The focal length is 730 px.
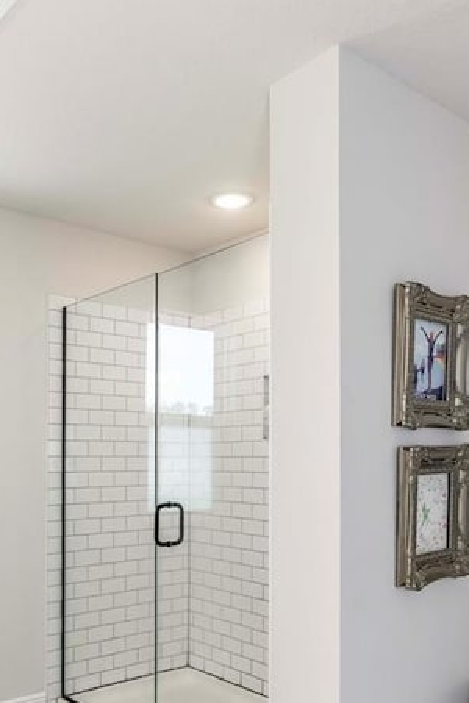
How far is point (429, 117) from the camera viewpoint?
8.33ft

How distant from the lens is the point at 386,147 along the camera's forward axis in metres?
2.35

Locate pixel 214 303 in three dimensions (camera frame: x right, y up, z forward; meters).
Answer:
(-0.10, 0.21, 3.33)

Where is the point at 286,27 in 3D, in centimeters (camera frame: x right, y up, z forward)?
(14, 90, 208)

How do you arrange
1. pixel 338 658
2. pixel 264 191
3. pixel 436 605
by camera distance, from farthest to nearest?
pixel 264 191
pixel 436 605
pixel 338 658

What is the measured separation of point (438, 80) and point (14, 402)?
2.26 meters

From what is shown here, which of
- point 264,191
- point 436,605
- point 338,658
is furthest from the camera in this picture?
point 264,191

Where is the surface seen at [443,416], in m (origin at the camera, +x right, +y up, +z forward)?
(0.67, -0.22, 2.43)

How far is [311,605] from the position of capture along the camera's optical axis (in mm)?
2122

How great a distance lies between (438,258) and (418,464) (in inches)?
28.2

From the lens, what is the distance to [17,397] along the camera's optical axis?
11.2ft

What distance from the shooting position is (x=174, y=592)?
11.1ft

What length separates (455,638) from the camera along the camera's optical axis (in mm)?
2506

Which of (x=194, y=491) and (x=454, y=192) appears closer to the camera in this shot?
(x=454, y=192)

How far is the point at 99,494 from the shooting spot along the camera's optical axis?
11.5ft

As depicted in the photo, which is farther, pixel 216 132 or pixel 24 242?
pixel 24 242

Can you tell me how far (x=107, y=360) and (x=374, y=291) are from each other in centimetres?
169

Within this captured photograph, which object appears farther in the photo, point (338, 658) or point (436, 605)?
point (436, 605)

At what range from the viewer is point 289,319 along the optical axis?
7.44 feet

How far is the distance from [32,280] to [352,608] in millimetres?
2248

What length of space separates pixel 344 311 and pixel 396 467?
0.52 meters

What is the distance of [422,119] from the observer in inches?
98.8

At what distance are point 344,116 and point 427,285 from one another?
63cm
